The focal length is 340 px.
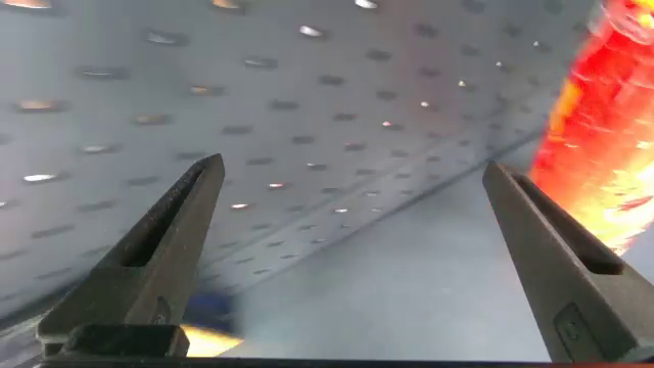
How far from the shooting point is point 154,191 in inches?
6.45

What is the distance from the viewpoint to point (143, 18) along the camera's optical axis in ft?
0.36

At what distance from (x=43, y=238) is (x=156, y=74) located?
0.341 ft

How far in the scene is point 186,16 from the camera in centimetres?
11.4

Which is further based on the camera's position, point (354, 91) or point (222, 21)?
point (354, 91)

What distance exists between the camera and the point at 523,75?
20.9 centimetres

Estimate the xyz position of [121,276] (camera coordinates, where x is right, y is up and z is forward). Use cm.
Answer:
(-4.7, -1.9, 7.5)

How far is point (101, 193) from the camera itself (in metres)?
0.15

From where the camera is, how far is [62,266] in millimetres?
177

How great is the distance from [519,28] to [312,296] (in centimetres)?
21.2

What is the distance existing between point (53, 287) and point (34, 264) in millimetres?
25

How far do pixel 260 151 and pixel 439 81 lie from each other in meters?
0.10

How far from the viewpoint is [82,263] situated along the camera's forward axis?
7.10 inches

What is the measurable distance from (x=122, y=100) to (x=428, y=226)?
0.21 m

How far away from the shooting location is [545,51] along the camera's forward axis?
0.20m

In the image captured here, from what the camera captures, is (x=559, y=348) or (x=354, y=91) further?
(x=354, y=91)

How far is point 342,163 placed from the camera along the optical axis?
0.671 ft

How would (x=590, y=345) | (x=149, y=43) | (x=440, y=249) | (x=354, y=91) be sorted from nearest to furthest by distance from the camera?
(x=590, y=345) → (x=149, y=43) → (x=354, y=91) → (x=440, y=249)

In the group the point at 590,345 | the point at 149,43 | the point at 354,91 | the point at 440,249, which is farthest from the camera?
the point at 440,249

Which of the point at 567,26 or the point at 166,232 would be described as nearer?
the point at 166,232

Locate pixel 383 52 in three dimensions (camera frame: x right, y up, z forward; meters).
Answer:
(0.026, 0.064, 0.156)

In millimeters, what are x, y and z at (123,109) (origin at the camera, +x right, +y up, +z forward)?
(-80, 31, 129)

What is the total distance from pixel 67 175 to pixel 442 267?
0.22 meters
